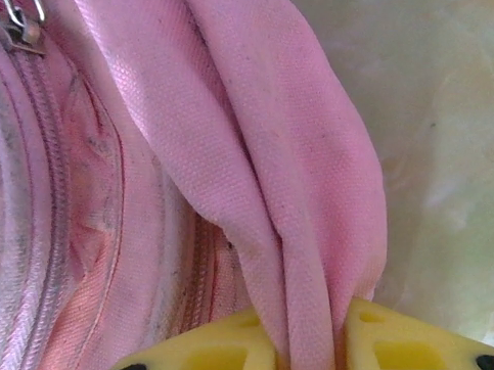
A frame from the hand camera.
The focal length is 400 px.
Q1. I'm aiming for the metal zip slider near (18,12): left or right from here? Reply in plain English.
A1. In this image, the metal zip slider near (18,12) sits on the gripper's left.

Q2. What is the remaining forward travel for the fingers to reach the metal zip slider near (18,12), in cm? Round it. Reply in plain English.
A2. Looking down the gripper's axis, the fingertips are behind the metal zip slider near (18,12) by 3 centimetres.

